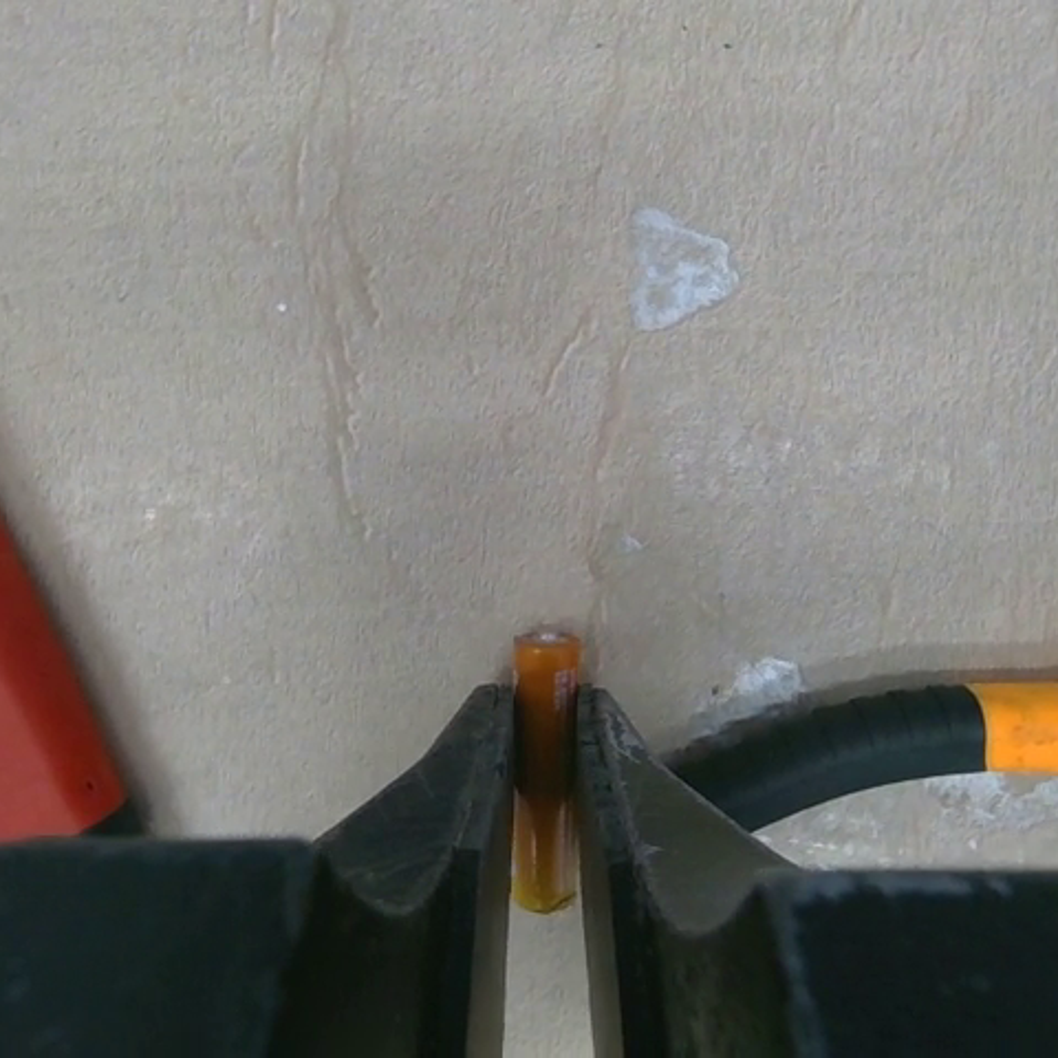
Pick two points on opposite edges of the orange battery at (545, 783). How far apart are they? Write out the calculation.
Physical span ≈ 4.5 cm
Edge pixels: (544, 911), (547, 631)
Span in the image = √((547 − 544)² + (911 − 631)²) = 280 px
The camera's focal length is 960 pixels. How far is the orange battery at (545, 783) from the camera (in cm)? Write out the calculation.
Depth = focal length × physical span / span in the image = 960 × 4.5 / 280 = 15.4 cm
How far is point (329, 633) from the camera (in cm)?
15.1
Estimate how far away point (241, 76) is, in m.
0.138
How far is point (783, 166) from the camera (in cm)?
14.1
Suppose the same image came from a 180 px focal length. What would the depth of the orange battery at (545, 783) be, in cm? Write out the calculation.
Depth = focal length × physical span / span in the image = 180 × 4.5 / 280 = 2.9 cm
